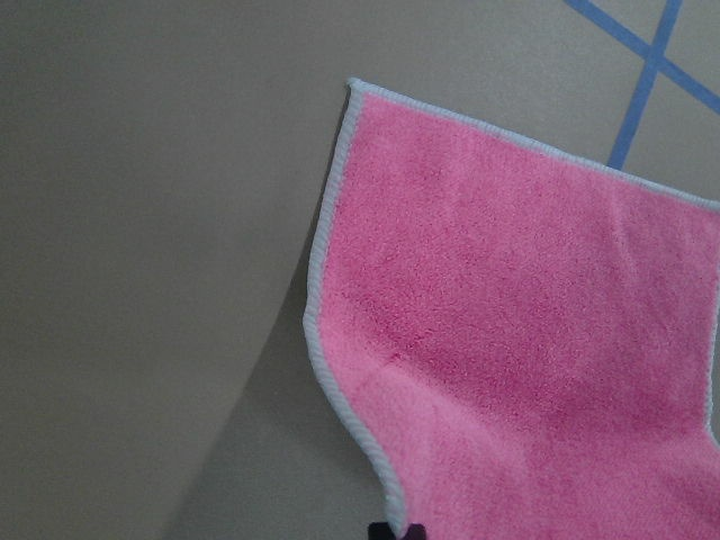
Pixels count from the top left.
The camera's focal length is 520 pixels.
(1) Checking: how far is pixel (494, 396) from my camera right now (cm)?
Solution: 26.3
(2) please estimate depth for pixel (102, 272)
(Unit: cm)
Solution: 22.0
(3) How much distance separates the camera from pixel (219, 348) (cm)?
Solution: 23.2
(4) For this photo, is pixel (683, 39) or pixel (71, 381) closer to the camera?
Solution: pixel (71, 381)
